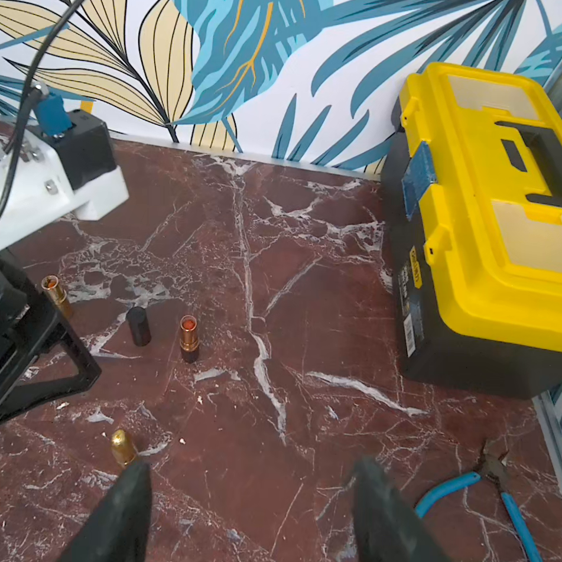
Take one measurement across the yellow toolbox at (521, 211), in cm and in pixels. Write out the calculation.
Real span ≈ 35.5 cm
Opposite edges: (506, 73), (541, 392)
Span in the image = √((541 − 506)² + (392 − 73)²) = 321 px
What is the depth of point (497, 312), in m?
0.313
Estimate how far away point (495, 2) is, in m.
0.487
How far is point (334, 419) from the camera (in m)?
0.411
